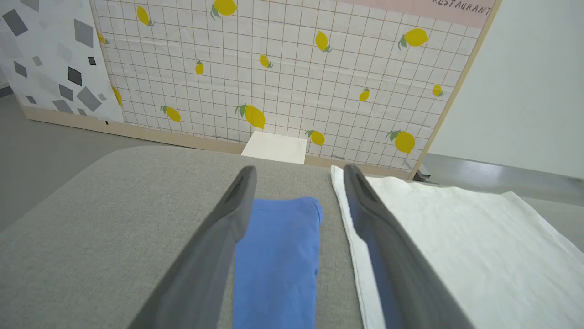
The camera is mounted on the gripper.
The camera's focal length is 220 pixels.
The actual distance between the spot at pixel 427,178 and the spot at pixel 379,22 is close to 66.0 centimetres.
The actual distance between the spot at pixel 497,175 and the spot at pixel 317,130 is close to 100.2 centimetres.
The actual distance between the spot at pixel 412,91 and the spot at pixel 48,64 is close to 141.4 centimetres.
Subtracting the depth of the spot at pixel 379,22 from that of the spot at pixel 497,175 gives 43.9 centimetres.
